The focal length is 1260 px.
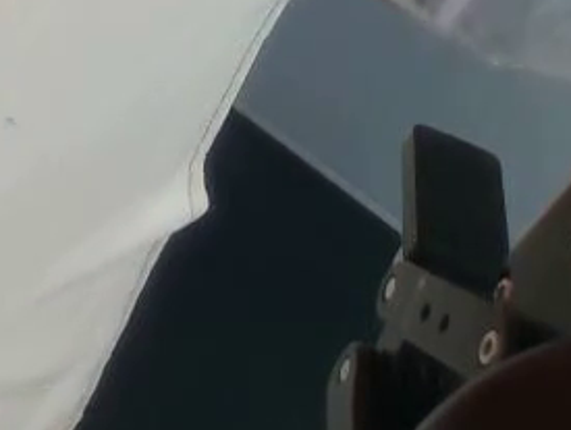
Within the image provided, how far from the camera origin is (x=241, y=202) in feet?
4.085

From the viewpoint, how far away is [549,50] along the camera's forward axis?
0.820ft

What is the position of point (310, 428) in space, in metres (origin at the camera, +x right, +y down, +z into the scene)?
(0.024, 0.200, 1.201)

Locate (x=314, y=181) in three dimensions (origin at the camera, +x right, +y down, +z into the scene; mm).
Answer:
(29, -33, 1259)

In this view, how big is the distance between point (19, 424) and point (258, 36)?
0.352 m

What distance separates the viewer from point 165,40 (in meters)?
0.653

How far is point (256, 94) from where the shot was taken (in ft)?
4.482

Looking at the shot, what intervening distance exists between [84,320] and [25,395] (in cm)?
6.5

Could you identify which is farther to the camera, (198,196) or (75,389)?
(75,389)

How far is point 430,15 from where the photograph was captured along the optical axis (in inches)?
10.04

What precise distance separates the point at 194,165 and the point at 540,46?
0.629 m

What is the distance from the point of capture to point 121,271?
899 mm

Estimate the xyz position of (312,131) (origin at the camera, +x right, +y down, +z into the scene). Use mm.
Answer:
(28, -89, 1349)

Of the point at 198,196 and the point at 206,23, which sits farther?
the point at 198,196

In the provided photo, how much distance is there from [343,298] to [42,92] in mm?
681

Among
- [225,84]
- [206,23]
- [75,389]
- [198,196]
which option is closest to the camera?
[206,23]

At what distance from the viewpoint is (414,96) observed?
1290 mm

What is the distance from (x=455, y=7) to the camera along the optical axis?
249 mm

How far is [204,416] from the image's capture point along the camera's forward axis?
1210mm

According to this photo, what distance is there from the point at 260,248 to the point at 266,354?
0.334 feet

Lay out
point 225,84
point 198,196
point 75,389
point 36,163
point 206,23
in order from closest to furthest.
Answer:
point 36,163
point 206,23
point 225,84
point 198,196
point 75,389

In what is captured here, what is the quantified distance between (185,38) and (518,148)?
650mm
